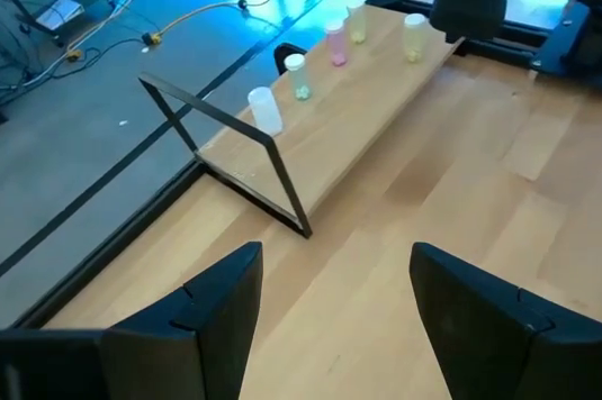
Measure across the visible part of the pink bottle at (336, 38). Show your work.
Actual size ~ 5.9 cm
Endpoints: (333, 22), (341, 64)
Apparent size = sqrt((341 - 333)**2 + (64 - 22)**2) = 43 px
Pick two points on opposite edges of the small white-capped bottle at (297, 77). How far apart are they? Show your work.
Actual size ~ 6.6 cm
Endpoints: (293, 54), (302, 100)
Apparent size = sqrt((302 - 293)**2 + (100 - 54)**2) = 47 px
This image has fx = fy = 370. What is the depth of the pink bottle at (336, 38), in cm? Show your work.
Depth = focal length * actual size / apparent size = 370 * 5.9 / 43 = 50.8 cm
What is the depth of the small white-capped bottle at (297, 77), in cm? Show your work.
Depth = focal length * actual size / apparent size = 370 * 6.6 / 47 = 52.0 cm
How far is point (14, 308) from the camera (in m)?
1.505
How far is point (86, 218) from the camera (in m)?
1.713
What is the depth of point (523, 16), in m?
0.585
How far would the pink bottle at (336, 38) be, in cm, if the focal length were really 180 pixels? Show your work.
Depth = focal length * actual size / apparent size = 180 * 5.9 / 43 = 24.7 cm
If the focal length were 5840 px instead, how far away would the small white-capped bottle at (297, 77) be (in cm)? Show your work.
Depth = focal length * actual size / apparent size = 5840 * 6.6 / 47 = 820.1 cm
